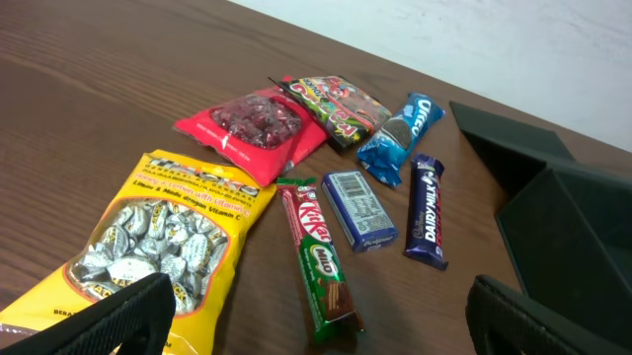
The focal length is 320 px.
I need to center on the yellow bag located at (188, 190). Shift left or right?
Left.

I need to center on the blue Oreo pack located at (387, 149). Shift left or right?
Right.

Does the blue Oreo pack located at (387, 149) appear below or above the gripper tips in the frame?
Above.

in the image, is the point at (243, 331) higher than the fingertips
No.

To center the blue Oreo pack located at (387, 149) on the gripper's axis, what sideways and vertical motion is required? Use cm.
6.9 centimeters right, 4.3 centimeters down.

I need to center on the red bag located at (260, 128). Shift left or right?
Left.

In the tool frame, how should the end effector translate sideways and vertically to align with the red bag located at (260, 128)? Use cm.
5.5 centimeters left, 2.0 centimeters down.

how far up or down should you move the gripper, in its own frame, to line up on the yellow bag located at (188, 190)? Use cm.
4.3 centimeters down.

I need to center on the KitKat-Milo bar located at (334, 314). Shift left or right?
Right.

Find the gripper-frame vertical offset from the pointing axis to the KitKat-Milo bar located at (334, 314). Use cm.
10.4 centimeters down.

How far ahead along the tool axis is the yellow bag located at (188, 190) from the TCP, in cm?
Approximately 14.2 centimeters.

